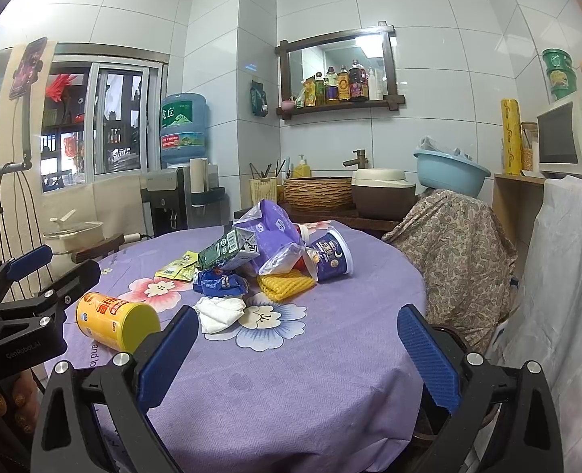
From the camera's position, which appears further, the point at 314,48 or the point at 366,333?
the point at 314,48

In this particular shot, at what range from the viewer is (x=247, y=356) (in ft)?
0.804

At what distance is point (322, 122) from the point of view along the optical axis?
1332 mm

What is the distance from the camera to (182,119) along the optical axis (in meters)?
1.068

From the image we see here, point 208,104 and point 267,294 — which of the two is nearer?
point 267,294

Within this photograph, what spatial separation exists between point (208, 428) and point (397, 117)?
1.396 metres

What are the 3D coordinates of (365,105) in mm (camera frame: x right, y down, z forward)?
(384, -689, 1126)

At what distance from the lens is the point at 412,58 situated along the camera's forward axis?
962mm

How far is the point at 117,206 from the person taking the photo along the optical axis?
1082mm

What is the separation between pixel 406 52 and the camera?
0.964m

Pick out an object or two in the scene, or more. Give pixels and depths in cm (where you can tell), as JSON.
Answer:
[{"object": "chair", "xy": [453, 233], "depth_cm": 72.8}, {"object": "white-covered counter", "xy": [570, 278]}, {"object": "can", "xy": [116, 322], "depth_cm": 20.4}]

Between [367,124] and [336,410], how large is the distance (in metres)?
1.341

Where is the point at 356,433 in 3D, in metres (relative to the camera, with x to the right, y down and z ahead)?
(0.059, 0.181, 0.169)

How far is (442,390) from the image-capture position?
0.202 ft

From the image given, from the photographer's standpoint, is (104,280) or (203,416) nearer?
(203,416)

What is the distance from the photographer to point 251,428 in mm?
155

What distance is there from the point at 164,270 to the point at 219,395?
353 mm

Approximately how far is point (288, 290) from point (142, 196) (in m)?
1.237
